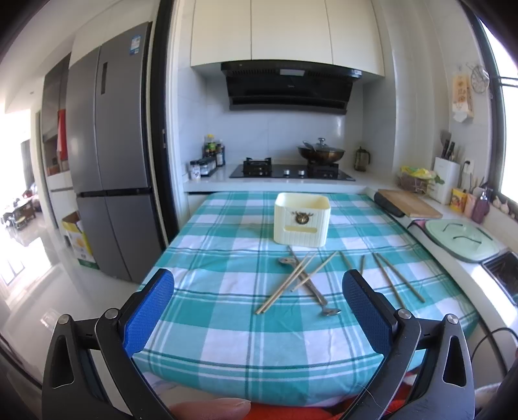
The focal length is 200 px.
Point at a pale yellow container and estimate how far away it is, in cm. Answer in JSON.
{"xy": [301, 216], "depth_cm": 54.6}
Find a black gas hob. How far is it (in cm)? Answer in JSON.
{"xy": [251, 168], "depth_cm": 123.4}
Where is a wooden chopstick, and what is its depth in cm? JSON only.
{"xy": [380, 256], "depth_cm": 51.2}
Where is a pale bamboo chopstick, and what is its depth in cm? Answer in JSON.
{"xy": [335, 253], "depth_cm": 54.5}
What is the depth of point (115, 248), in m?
1.22
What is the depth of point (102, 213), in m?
1.11
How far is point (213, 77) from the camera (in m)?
1.26
